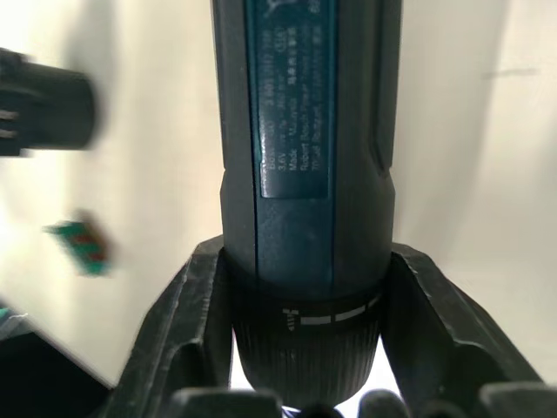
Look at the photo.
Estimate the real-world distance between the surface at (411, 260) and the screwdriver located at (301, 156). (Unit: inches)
1.4
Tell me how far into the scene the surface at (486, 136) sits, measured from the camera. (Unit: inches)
3.5
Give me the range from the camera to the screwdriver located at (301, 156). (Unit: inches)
2.4
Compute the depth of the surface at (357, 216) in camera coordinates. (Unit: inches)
2.5
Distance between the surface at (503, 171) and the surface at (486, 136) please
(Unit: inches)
0.4
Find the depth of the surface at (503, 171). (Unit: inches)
3.4
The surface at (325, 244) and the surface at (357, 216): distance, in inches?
0.3
